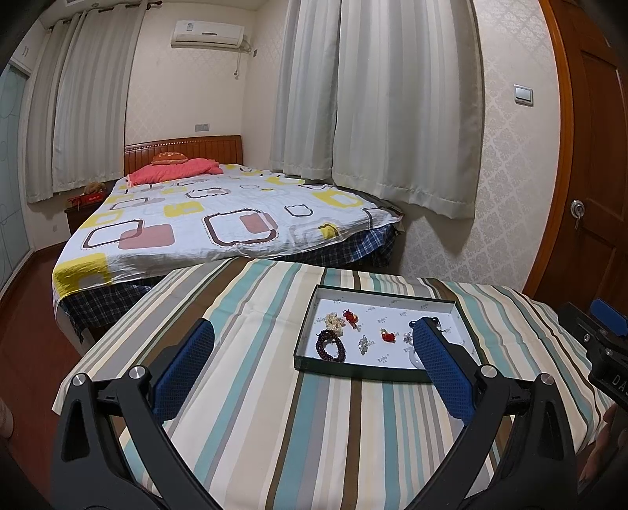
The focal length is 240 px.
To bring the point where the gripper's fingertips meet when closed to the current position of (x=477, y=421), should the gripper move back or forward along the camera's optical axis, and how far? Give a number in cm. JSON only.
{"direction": "back", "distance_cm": 8.7}

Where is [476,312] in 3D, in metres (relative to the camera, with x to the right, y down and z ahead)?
(0.403, 0.147, 0.490)

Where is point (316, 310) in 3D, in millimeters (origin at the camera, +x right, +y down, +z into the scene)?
(5, 119, 495)

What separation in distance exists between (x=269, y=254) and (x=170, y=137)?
226.4cm

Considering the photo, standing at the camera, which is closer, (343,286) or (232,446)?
(232,446)

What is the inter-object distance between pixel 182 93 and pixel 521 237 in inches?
121.31

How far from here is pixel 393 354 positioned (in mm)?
386

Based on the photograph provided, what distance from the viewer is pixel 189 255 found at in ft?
2.12

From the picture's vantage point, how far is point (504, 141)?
2.233 feet

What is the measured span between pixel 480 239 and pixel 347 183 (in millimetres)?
783

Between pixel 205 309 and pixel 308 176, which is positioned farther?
pixel 308 176

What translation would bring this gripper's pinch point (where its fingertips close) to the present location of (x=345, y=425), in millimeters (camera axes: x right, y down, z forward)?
(43, 196, 133)

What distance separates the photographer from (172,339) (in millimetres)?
368

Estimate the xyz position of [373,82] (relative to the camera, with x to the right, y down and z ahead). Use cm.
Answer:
(30.0, -86.2, 97.4)

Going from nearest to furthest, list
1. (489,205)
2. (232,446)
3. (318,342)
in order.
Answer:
(232,446), (318,342), (489,205)

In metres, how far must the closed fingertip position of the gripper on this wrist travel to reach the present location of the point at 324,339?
0.30

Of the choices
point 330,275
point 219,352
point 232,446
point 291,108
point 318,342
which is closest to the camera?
point 232,446

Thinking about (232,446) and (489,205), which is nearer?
(232,446)

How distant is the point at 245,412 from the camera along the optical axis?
0.882 feet

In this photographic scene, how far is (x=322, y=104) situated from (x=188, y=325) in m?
1.41

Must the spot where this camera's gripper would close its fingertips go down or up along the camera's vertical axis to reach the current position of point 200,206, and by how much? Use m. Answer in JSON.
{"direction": "up", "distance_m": 0.237}

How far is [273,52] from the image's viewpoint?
179.5cm

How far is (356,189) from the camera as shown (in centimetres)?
129.9

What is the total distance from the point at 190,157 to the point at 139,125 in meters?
0.73

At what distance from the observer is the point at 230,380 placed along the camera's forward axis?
31.4 centimetres

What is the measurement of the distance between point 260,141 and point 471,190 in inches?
83.80

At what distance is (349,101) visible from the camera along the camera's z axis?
112.6 cm
